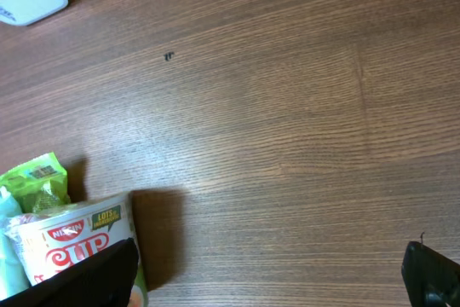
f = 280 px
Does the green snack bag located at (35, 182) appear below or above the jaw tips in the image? Above.
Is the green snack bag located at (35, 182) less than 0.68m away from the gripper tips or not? Yes.
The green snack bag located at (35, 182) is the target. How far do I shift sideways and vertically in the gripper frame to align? 0.242m to the left, 0.073m down.
